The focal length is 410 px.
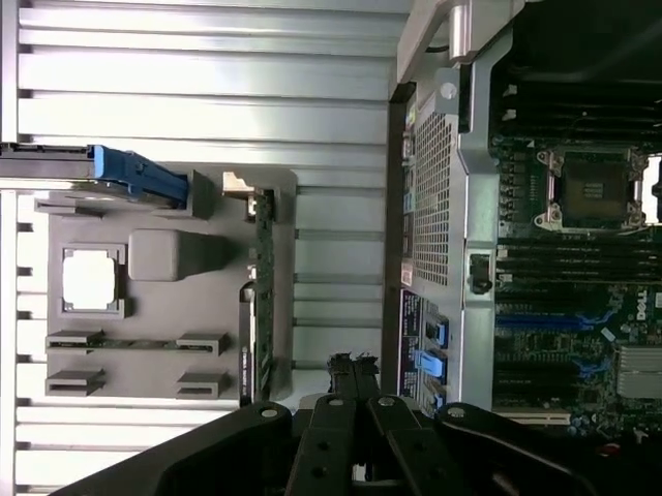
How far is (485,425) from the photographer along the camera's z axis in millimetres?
97

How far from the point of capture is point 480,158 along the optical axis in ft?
0.685

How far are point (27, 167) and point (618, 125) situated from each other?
0.435 meters

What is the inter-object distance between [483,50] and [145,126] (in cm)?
28.9

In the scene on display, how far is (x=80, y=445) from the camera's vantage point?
371 mm

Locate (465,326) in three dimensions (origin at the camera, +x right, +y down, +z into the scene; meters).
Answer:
(0.067, 0.036, 0.201)

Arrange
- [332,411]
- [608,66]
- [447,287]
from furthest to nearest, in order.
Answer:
[608,66] > [447,287] > [332,411]

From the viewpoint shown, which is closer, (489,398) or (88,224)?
(489,398)

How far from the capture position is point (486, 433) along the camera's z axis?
0.093m

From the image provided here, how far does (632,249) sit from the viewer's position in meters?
0.351

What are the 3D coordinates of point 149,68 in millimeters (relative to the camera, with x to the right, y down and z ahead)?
(-161, -165, 361)

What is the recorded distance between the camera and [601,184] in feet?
1.144

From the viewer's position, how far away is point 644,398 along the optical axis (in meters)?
0.344

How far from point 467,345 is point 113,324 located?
0.996 ft

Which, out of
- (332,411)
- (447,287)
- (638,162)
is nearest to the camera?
(332,411)

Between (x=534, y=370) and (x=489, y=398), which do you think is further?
(x=534, y=370)

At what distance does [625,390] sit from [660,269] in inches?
4.29

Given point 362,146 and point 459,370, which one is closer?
point 459,370

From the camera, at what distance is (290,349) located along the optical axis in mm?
366

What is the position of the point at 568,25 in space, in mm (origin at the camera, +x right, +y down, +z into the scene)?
(153, -146, 258)

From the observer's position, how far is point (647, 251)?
351mm

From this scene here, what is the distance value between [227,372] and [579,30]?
14.71 inches

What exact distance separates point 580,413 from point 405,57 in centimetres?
33.3
